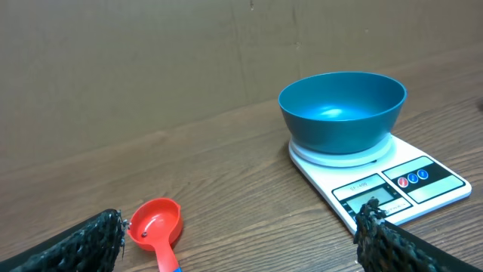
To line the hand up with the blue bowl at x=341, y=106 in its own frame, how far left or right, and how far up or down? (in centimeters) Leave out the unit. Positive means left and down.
(-16.8, 6.4)
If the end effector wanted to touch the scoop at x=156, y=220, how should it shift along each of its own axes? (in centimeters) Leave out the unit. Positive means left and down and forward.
(11.3, 16.8, 17.0)
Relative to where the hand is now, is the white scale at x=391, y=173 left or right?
right
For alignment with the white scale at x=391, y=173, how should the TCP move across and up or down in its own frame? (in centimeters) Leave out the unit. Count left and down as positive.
(-18.6, 10.3)
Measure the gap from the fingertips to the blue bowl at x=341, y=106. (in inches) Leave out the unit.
14.6
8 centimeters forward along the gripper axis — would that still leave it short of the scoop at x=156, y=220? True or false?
true
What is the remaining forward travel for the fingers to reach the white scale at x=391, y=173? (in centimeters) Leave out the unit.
18.3
